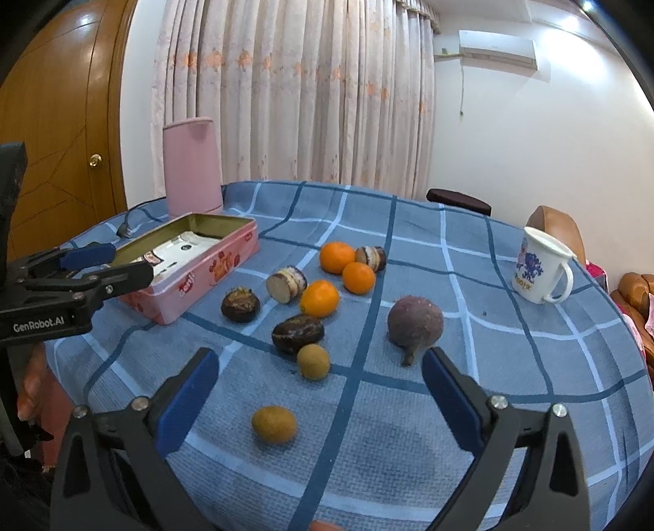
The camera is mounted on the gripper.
**Estimate how far the spot at pixel (332, 98) lies from the small tan round fruit at (274, 424) in the physical scene.**
1615 millimetres

**From the camera, how far is the spot at pixel (332, 98)?**
1223 millimetres

**Can you measure the spot at pixel (477, 181) to the spot at pixel (245, 209)?**
2475 millimetres

**Assess if the spot at pixel (135, 437) is at a larger distance from the camera than the small tan round fruit at (274, 424). Return a boolean.**
False

**Note to self: check how much farther the spot at pixel (245, 209) is from the camera than the spot at pixel (435, 272).**
211 millimetres

**In terms of distance from the camera, by what margin does the spot at pixel (477, 181) exceed the spot at pixel (451, 450)?**
1915 millimetres

**Report the point-to-point distance between the spot at pixel (271, 471) and the spot at pixel (451, 450).**
122 millimetres

**Can you measure the spot at pixel (135, 437) to the spot at pixel (435, 272)?**
370 millimetres

